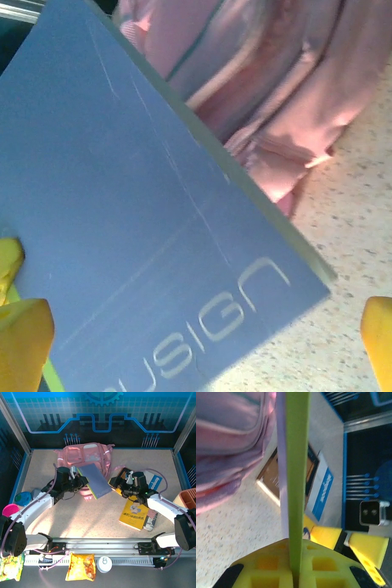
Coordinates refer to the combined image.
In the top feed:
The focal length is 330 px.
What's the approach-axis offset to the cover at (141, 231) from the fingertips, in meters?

~0.060 meters

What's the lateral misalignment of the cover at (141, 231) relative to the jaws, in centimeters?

left by 2.9 centimeters

